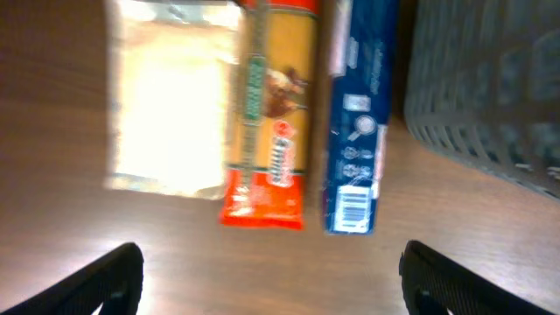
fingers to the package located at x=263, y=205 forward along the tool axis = 0.21 metres
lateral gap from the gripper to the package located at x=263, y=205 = left: 0.02 metres
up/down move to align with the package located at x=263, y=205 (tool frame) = down: 0.13 metres
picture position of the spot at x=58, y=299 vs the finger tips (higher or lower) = lower
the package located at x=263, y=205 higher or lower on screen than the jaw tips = higher
